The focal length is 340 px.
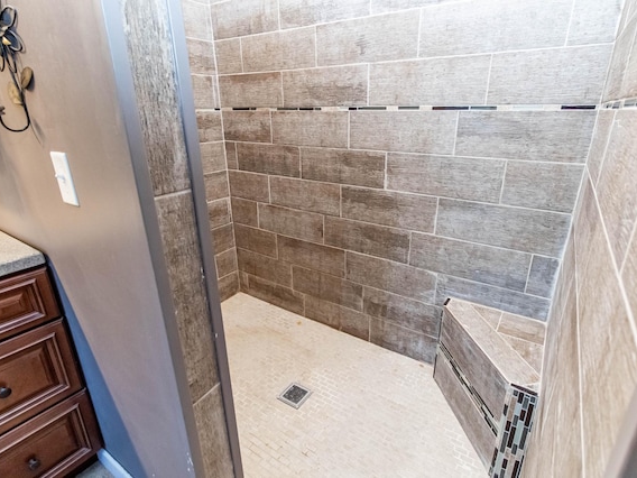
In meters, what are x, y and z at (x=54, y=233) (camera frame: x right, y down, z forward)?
(-0.78, -0.01, 1.04)

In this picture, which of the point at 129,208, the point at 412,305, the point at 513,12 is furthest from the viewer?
the point at 412,305

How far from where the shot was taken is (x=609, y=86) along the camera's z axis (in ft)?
3.43

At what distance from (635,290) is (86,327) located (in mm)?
1355

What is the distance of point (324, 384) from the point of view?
184cm

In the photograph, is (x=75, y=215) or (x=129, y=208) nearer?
(x=129, y=208)

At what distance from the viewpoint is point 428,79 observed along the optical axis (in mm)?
1509

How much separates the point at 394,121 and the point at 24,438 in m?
1.92

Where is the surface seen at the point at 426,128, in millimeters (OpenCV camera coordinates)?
(506, -514, 1577)

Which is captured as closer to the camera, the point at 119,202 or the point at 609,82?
the point at 119,202

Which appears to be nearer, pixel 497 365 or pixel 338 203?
pixel 497 365

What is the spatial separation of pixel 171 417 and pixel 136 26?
912mm

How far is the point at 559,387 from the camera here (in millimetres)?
760

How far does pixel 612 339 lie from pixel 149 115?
0.80 m

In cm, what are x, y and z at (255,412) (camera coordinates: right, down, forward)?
(-31, 86, 170)

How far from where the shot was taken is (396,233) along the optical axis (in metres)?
1.83

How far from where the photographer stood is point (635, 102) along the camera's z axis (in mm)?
610

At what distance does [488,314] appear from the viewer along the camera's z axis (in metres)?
1.60

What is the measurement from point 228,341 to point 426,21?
6.77 feet

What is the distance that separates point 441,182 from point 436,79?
456 millimetres

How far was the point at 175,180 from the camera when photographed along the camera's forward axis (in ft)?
2.40

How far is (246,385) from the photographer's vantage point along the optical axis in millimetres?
1870

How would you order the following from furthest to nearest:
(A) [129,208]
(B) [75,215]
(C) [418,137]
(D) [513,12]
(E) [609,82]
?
(C) [418,137] > (D) [513,12] > (E) [609,82] > (B) [75,215] > (A) [129,208]
